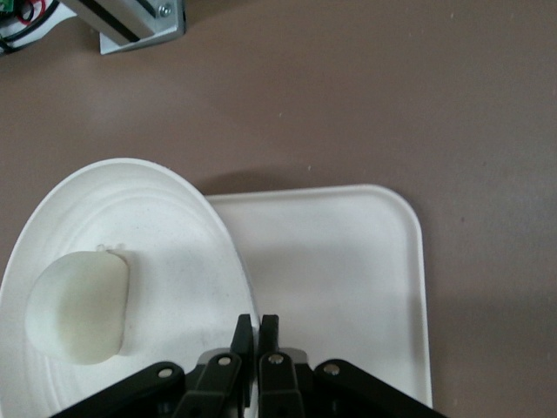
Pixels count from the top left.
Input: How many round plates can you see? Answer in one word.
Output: One
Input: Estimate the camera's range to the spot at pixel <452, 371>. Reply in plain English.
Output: Estimated at 8.1 in.
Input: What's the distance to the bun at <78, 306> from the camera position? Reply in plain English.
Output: Estimated at 7.0 in.
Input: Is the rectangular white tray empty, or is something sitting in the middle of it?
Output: The middle of the rectangular tray is empty.
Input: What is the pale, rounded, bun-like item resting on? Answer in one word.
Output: Plate
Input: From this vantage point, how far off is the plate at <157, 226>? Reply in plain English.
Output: Looks like 7.7 in.
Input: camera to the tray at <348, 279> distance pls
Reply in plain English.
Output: The depth is 8.8 in.
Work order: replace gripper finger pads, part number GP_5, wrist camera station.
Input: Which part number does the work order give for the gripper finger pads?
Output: The work order gives part number GP_5.
